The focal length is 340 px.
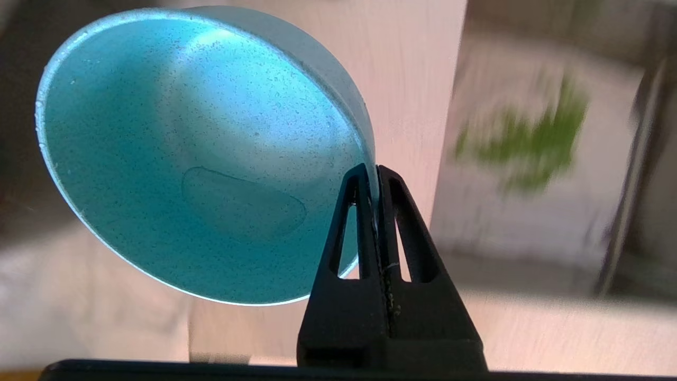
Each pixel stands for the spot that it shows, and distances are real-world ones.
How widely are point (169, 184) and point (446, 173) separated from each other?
0.581 m

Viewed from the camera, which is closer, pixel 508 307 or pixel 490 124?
pixel 508 307

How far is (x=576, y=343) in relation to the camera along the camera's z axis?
0.453m

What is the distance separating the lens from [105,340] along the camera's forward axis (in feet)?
1.257

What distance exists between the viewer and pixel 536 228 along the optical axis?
708 millimetres

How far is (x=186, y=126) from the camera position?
0.512 ft

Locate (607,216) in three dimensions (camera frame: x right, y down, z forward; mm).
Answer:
(579, 56, 732)

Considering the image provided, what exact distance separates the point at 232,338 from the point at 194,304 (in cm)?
6.2

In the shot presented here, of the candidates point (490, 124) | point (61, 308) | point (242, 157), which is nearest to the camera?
point (242, 157)

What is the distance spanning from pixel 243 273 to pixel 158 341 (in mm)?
313

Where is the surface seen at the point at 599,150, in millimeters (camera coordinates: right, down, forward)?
(545, -84, 712)

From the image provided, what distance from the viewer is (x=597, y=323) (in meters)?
0.461

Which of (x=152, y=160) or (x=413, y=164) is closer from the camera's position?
(x=152, y=160)

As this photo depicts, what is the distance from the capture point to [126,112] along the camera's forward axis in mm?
138

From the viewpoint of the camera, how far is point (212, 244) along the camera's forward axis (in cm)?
16.7

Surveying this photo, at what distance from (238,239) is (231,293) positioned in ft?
0.092

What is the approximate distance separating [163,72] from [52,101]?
0.040 m

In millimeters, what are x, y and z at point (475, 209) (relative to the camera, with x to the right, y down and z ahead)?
(269, 38, 681)

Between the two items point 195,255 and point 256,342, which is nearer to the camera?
point 195,255

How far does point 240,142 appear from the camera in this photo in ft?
0.537

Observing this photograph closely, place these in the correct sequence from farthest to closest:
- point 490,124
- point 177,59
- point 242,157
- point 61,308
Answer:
point 490,124 > point 61,308 > point 242,157 > point 177,59

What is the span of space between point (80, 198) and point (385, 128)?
0.320m

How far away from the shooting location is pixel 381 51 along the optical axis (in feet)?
1.295
